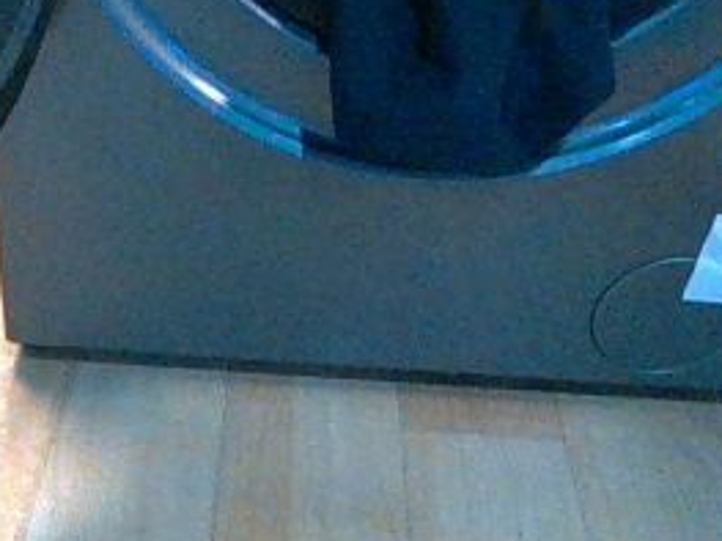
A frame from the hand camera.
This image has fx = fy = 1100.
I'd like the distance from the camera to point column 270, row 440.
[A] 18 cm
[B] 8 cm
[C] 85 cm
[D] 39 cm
C
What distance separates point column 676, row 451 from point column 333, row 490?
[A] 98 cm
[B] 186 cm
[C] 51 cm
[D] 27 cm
D
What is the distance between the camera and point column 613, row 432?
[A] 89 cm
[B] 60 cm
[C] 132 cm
A
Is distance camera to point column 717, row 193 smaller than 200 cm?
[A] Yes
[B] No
A
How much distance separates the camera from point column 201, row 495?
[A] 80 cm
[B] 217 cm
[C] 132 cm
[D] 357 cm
A
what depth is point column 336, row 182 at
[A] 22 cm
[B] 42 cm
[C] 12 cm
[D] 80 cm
D
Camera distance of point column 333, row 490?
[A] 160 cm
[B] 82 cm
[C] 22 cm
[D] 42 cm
B
